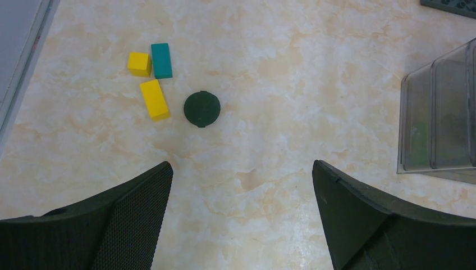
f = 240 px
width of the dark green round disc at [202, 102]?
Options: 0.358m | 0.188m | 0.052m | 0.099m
0.052m
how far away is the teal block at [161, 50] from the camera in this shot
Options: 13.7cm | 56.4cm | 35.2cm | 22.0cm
35.2cm
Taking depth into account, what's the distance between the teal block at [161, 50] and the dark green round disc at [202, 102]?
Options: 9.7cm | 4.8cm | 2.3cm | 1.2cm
9.7cm
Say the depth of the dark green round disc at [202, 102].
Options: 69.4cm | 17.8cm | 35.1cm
35.1cm
